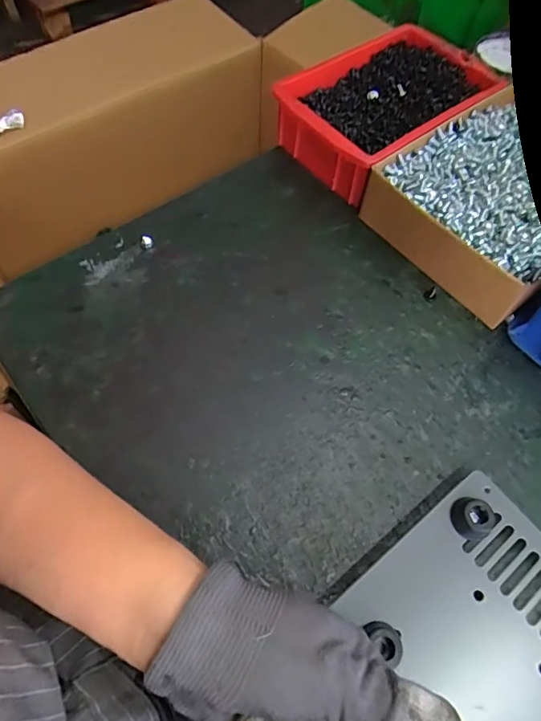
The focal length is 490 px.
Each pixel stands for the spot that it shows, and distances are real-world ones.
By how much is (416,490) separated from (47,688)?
240mm

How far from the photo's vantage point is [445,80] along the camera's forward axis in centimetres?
48.0

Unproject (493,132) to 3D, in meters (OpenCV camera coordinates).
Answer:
(0.204, -0.208, 0.444)

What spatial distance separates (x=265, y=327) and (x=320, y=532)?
0.523ft

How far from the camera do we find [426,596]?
0.289 metres

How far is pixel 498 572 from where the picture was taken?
0.969 ft

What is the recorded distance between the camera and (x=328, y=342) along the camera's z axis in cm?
38.4

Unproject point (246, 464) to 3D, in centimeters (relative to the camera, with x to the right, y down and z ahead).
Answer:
(-1.7, 7.1, 33.4)

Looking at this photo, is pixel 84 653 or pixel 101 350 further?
pixel 101 350

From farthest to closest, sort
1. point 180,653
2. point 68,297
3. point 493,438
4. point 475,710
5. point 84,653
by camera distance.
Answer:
point 68,297, point 493,438, point 84,653, point 475,710, point 180,653

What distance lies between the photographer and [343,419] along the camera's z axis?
354 mm

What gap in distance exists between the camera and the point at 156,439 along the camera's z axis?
341 mm

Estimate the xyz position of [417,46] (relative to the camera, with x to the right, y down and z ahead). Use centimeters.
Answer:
(15.2, -32.4, 50.1)

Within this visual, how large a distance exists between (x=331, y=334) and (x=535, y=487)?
181 mm

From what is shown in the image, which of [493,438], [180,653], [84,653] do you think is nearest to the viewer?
[180,653]

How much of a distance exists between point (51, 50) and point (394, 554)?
2.728 ft

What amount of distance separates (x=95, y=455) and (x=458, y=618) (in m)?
0.251

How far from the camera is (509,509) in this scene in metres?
0.315

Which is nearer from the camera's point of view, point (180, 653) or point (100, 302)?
point (180, 653)

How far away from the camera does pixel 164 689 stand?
0.206 metres

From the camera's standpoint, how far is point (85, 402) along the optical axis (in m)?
0.352

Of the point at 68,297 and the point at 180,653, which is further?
the point at 68,297

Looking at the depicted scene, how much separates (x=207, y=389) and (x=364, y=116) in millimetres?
304
